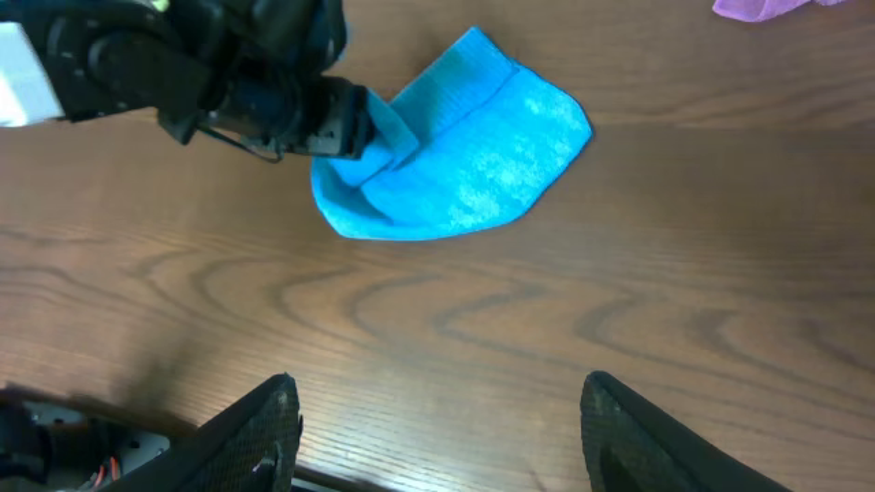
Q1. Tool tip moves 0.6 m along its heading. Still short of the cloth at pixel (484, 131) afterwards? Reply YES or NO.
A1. NO.

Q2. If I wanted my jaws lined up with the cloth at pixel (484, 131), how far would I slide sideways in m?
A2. For the cloth at pixel (484, 131): 0.05 m to the right.

